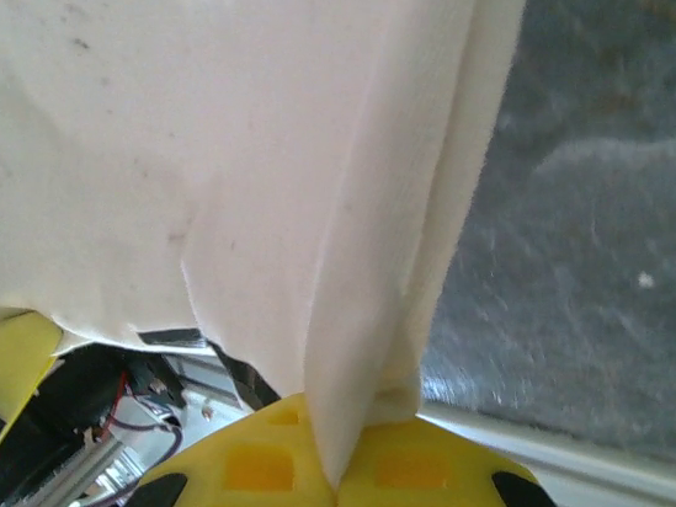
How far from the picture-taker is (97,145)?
0.179 meters

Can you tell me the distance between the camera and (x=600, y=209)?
0.119m

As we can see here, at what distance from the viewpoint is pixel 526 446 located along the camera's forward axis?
19.7 cm

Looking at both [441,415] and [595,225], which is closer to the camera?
[595,225]

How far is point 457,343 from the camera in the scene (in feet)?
0.598

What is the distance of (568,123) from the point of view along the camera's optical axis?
0.364 ft

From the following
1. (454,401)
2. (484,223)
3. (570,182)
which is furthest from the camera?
(454,401)

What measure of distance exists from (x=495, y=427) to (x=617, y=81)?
148 mm

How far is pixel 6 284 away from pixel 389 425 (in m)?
0.181

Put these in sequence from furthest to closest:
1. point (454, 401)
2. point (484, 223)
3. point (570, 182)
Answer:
1. point (454, 401)
2. point (484, 223)
3. point (570, 182)

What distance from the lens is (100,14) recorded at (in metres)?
0.154

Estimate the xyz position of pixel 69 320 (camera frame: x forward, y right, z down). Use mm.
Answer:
(191, -107, 27)

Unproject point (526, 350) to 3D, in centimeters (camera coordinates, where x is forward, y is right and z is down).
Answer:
(16.4, 6.4, 3.3)

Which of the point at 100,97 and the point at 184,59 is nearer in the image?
the point at 184,59

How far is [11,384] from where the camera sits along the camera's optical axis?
0.593 ft

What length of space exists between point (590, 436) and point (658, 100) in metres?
0.124

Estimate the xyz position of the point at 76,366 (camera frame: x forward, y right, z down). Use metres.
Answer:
(0.433, -0.235, 0.101)

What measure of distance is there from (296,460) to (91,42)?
15.8 centimetres

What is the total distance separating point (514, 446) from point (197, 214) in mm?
158

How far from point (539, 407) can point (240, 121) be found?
14.6 centimetres

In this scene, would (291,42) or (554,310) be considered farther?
(554,310)

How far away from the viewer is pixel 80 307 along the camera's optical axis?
7.49 inches

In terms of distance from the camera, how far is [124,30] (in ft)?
0.500
